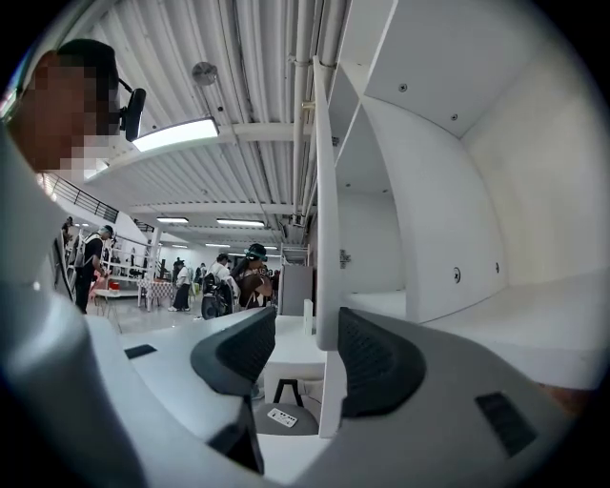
Of the spot at (x=173, y=254) and the spot at (x=297, y=172), the one with the larger depth is the spot at (x=173, y=254).
From the viewpoint of this photo, the spot at (x=415, y=199) is 0.1 m away.
As far as I can tell, the spot at (x=241, y=235) is 4.0 m from the camera.
